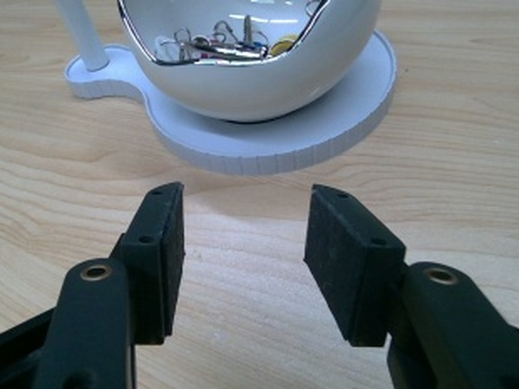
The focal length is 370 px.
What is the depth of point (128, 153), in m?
0.247
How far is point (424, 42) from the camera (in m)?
0.254
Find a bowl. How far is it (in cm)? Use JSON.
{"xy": [223, 72], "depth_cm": 16.3}
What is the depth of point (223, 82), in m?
0.167
